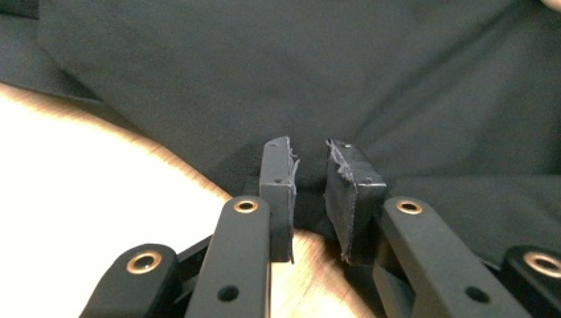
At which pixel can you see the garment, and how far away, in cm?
(331, 80), 11.6 cm

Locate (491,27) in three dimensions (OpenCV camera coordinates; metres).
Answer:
(0.125, -0.077, 0.167)

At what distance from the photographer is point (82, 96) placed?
0.097 metres

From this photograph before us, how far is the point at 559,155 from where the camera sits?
13.9 centimetres

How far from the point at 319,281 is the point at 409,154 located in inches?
2.35

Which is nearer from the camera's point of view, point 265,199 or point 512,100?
point 265,199

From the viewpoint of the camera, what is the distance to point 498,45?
0.162 metres

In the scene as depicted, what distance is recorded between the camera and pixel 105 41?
0.098m

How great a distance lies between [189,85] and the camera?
0.331ft

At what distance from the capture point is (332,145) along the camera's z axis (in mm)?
96

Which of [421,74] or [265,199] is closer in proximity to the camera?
[265,199]

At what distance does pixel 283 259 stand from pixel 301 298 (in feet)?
0.100

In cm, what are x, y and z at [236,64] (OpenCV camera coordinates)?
(-1.6, -3.5, 10.7)

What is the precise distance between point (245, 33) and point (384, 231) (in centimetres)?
8.8

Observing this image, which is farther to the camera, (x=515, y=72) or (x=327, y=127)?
(x=515, y=72)

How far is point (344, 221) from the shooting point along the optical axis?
0.080 metres

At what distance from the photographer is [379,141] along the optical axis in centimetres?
11.2

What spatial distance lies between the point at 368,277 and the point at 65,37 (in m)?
0.131
